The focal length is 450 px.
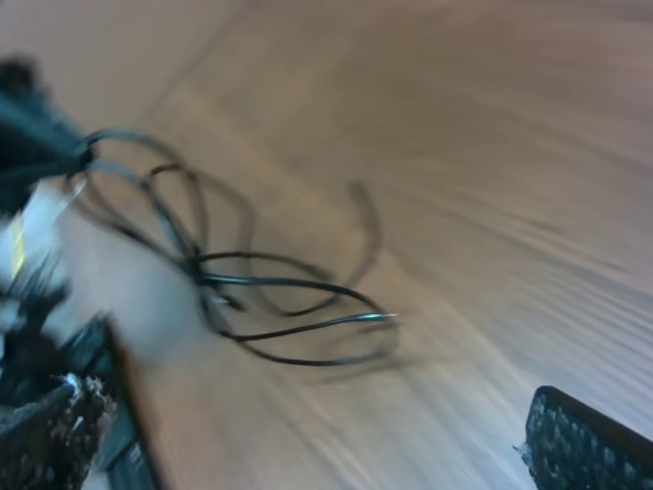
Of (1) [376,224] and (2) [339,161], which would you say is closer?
(1) [376,224]

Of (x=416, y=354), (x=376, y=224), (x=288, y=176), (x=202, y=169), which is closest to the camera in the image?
(x=416, y=354)

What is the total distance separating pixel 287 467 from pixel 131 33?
0.87 metres

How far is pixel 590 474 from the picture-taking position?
7.6 centimetres

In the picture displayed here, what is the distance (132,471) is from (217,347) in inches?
6.57

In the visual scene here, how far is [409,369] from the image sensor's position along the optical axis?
0.43 m

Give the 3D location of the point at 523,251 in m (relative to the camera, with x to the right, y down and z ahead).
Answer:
(0.188, 0.006, 0.425)

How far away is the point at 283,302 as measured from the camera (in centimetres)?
54.1

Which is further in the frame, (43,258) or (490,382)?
(43,258)

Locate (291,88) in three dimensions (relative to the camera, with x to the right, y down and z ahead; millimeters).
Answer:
(-59, -266, 753)

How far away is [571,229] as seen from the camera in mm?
413

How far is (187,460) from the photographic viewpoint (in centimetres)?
50.3

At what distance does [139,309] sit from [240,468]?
0.32 m

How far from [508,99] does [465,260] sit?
0.687 ft

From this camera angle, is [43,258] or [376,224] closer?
[376,224]

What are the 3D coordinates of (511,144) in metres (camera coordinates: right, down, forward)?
(0.202, -0.110, 0.488)

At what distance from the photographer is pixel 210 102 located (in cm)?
87.1

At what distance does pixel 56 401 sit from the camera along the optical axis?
0.267ft

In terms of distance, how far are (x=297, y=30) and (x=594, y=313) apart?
0.72 metres

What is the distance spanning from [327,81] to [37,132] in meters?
0.52

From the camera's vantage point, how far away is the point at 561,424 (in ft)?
0.27

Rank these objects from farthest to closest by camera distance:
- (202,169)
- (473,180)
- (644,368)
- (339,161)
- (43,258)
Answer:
(43,258)
(202,169)
(339,161)
(473,180)
(644,368)

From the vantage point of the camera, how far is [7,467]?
0.225ft
